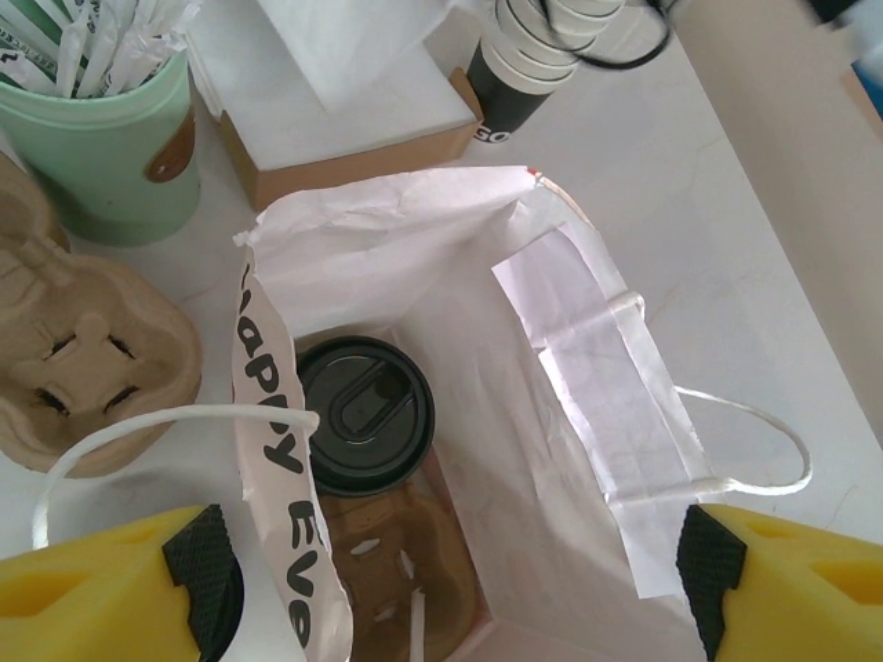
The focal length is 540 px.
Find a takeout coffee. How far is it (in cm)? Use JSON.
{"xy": [362, 414], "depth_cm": 29.4}
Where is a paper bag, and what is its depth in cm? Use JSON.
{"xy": [607, 414], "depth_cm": 22.1}
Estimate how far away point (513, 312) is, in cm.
25.1
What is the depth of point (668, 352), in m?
0.542
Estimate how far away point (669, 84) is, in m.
0.676
